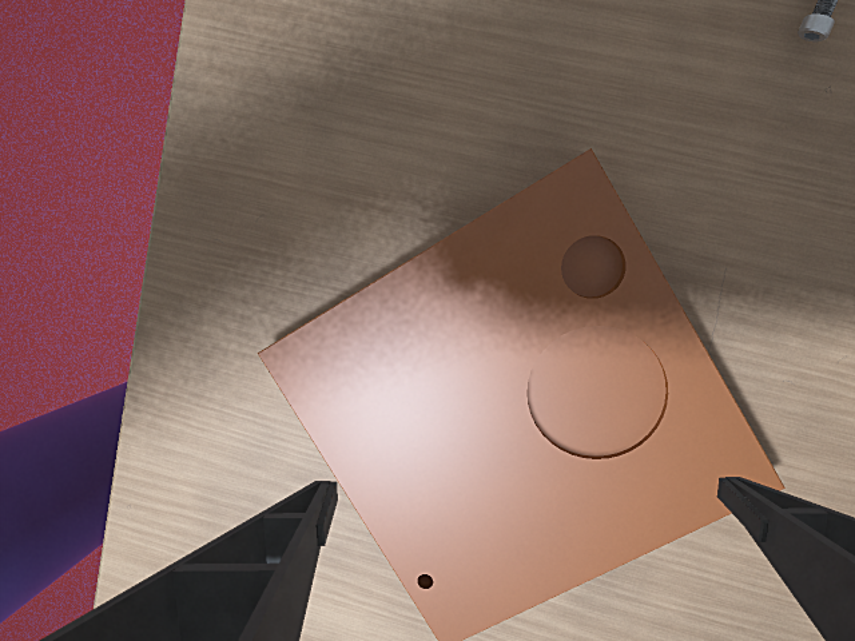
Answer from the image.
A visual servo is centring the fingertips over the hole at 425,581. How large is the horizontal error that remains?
9 cm
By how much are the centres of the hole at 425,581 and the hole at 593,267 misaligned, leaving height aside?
14 cm
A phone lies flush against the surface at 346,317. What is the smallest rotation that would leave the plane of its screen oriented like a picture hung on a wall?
90°
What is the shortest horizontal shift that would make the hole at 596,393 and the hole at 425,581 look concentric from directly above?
10 cm
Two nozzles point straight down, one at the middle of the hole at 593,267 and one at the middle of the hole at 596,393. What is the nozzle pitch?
5 cm
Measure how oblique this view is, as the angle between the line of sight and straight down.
11°
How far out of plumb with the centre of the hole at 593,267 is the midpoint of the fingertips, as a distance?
5 cm
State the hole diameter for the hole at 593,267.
2 cm
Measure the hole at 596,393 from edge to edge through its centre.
5 cm
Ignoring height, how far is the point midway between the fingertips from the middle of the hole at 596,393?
3 cm
